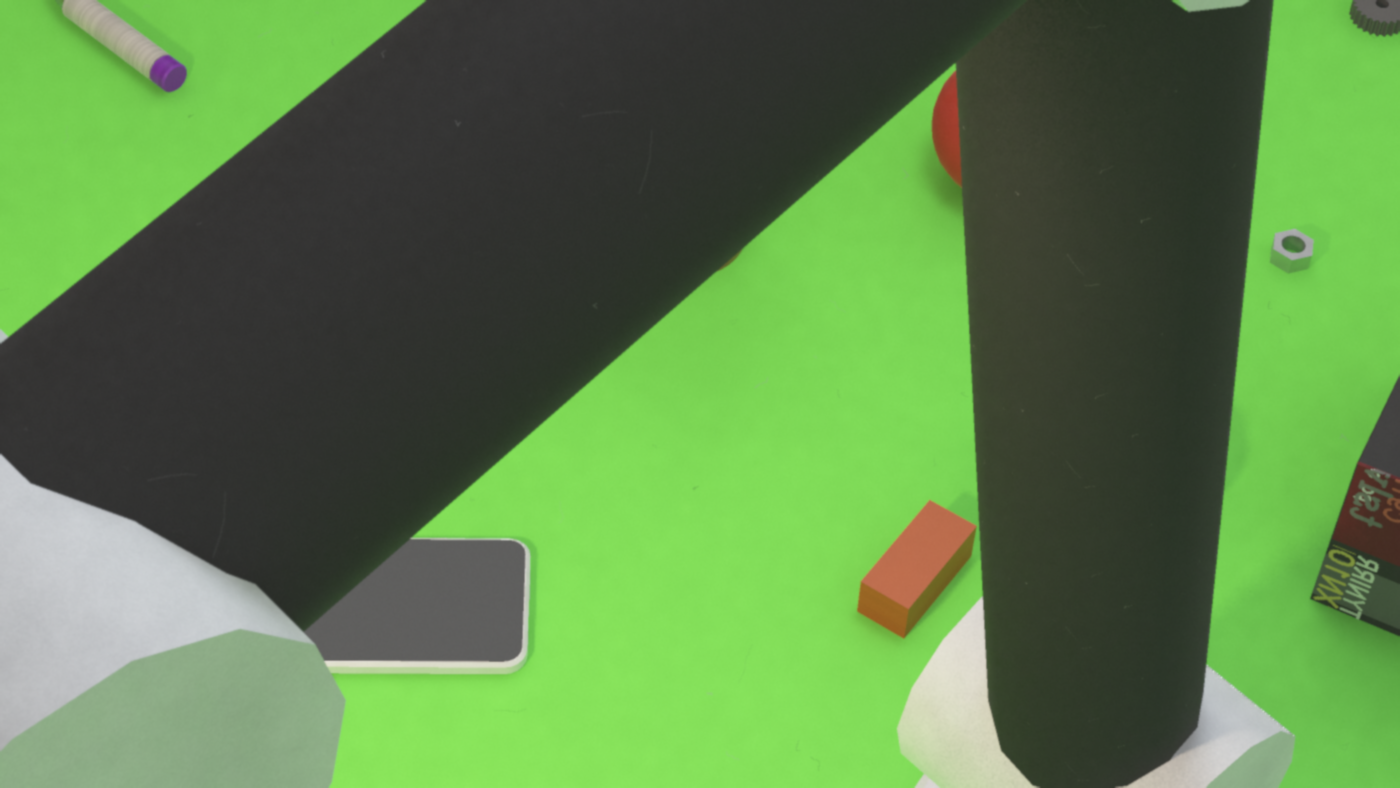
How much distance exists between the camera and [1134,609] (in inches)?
33.26

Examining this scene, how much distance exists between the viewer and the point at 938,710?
39.30 inches

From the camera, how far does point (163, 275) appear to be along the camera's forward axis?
1.574 ft

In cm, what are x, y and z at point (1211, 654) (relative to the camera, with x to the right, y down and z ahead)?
(22.7, 11.5, 118.4)

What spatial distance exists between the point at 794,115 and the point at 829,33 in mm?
17

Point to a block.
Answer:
(916, 569)

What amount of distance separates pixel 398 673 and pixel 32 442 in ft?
2.315

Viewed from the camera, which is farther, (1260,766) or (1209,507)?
(1260,766)

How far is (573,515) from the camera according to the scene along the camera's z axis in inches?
48.16

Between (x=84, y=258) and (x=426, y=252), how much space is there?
2.872 feet

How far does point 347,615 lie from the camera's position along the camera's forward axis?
117.3 centimetres

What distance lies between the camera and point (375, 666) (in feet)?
3.799

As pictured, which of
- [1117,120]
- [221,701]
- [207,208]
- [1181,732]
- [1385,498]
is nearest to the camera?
[221,701]

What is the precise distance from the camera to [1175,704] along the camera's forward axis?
36.18 inches

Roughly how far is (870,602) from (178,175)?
434 millimetres

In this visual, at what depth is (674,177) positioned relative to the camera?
49.9 centimetres

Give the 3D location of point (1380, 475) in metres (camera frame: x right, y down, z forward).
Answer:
(0.287, 0.034, 1.128)

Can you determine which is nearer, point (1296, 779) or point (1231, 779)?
point (1231, 779)
